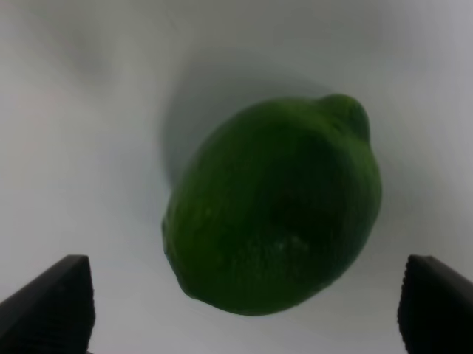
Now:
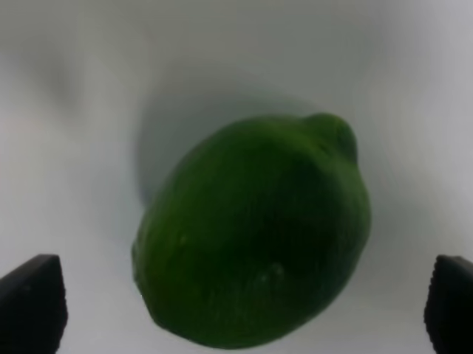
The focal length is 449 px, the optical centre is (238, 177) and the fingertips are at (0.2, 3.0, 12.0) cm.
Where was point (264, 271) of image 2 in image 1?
[281, 240]
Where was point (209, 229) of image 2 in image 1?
[230, 201]
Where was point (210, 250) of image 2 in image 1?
[231, 220]
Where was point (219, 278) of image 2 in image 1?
[240, 246]
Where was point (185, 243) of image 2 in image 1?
[210, 215]
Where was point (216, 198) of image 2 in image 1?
[236, 172]
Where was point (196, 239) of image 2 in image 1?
[220, 211]
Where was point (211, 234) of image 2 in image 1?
[232, 206]
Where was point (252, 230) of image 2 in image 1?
[269, 202]
